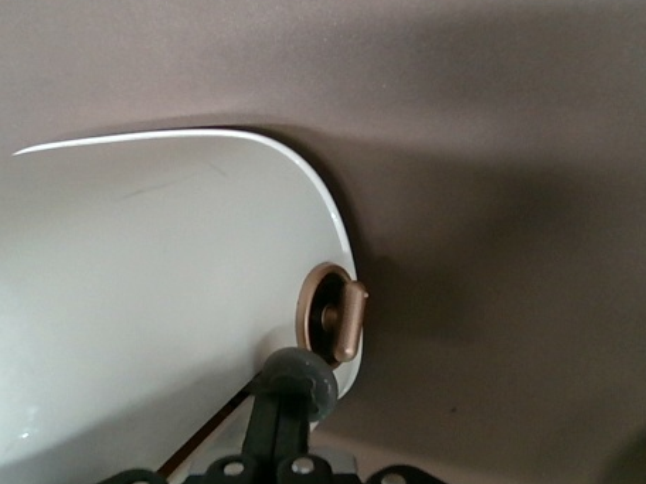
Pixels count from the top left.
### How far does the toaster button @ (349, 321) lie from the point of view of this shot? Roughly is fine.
About 0.20 m.

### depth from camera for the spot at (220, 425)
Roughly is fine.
About 0.16 m.

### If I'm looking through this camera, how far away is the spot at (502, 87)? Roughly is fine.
About 0.18 m.

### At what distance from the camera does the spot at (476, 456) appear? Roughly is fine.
About 0.24 m.

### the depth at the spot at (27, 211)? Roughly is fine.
About 0.15 m.

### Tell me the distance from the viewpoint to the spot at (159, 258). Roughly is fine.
About 0.15 m.

